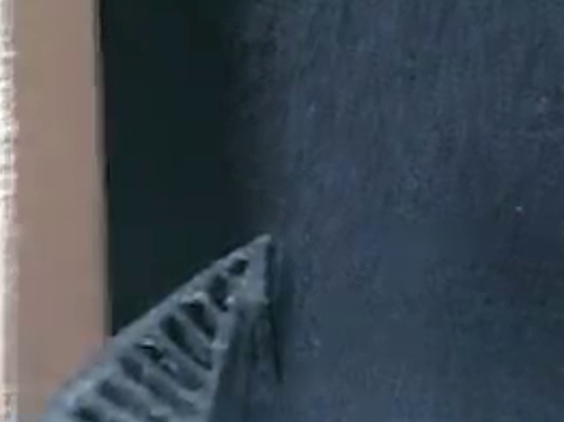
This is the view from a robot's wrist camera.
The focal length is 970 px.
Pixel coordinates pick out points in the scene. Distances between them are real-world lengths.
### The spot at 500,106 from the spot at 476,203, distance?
19 millimetres

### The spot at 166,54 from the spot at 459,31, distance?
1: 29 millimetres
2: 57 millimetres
2

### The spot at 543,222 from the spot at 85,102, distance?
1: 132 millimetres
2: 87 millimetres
2

